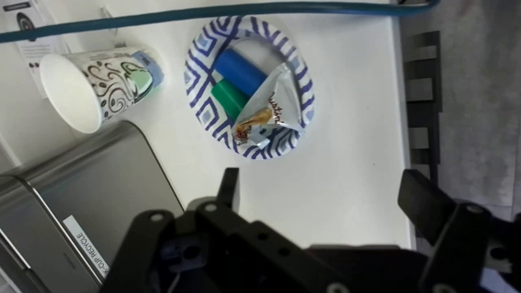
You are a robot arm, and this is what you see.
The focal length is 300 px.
width check, the paper cup vs 5 inches: is it wider
Reply YES or NO.
NO

How far does the camera sit from the paper cup?
11.8 inches

Give the depth of the patterned plate relative to the camera.
11.0 inches

